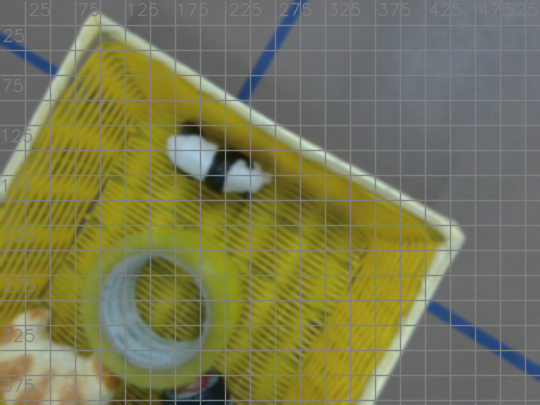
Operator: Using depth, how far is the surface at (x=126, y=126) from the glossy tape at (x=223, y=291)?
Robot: Around 16.2 centimeters.
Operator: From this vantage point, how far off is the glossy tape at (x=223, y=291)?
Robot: Around 27.5 centimeters.
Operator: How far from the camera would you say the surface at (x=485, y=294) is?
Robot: Around 30.5 centimeters.
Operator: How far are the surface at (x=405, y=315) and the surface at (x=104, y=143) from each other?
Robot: Around 26.2 centimeters.
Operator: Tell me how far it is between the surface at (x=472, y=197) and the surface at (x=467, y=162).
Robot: Around 2.8 centimeters.
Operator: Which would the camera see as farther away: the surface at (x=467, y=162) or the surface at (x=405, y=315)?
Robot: The surface at (x=467, y=162).
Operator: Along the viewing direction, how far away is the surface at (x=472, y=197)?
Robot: Around 30.7 centimeters.
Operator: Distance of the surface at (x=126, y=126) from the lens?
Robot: Around 32.7 centimeters.
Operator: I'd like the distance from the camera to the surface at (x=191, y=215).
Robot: Around 32.9 centimeters.
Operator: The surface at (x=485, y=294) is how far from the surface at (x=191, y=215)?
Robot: Around 24.5 centimeters.
